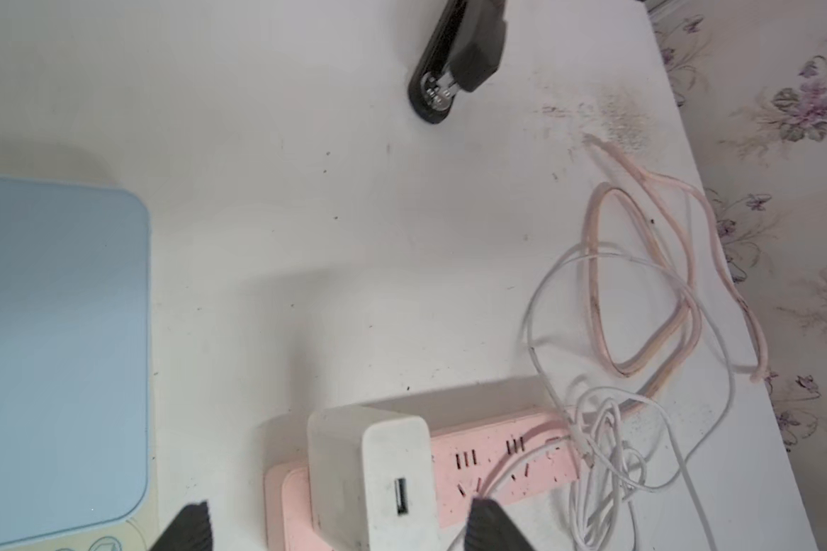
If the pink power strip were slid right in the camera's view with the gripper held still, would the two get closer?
No.
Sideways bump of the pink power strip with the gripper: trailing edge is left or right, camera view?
Left.
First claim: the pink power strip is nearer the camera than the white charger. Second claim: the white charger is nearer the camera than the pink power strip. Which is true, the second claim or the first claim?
The second claim.
